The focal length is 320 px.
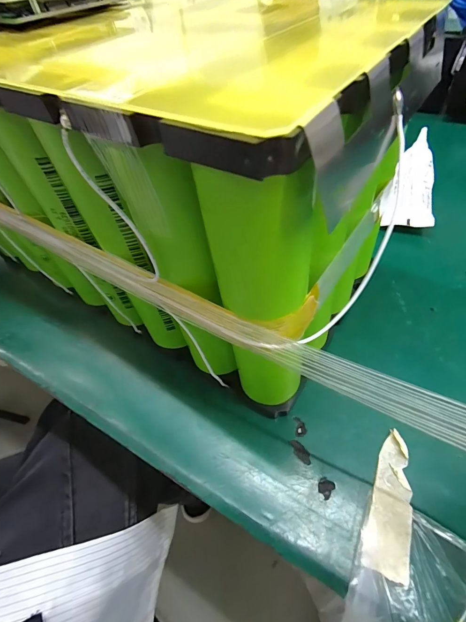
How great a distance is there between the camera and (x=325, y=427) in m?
0.16

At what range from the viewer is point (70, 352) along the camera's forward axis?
0.22m

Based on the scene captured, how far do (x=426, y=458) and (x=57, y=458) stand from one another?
0.30 meters

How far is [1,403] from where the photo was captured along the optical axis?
102.3cm

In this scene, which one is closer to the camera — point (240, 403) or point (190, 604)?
point (240, 403)

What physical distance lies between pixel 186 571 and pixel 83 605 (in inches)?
22.08

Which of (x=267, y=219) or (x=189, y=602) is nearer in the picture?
(x=267, y=219)

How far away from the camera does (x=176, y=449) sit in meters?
0.17

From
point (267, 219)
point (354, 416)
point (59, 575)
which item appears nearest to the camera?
point (267, 219)

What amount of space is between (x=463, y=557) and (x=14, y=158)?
0.793 ft

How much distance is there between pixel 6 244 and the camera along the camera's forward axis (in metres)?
0.26

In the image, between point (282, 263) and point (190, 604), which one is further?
point (190, 604)

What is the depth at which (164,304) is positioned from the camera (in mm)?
143

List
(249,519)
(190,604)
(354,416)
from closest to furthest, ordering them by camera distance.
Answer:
(249,519)
(354,416)
(190,604)

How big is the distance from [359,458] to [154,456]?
0.10m

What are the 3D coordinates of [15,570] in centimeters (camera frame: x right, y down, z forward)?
(-16.7, 20.3, 27.1)

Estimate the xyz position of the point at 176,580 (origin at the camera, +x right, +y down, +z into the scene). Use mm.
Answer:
(-110, 575, 702)

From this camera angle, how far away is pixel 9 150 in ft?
0.45

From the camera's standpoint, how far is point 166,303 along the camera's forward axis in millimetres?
141

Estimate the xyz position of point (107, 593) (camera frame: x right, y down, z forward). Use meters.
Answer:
(-0.100, 0.234, 0.278)

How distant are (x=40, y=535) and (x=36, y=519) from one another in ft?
0.04

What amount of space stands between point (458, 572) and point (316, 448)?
0.07 meters

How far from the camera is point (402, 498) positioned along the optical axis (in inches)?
5.38
